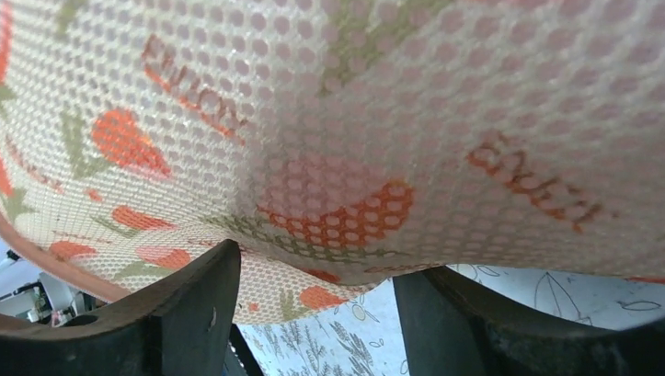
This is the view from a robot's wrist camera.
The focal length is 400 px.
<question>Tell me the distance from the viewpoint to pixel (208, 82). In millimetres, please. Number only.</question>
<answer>91</answer>
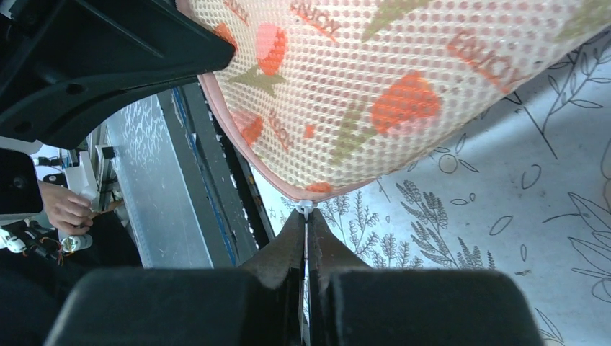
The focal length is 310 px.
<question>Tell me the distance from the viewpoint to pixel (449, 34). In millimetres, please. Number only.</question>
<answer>89</answer>
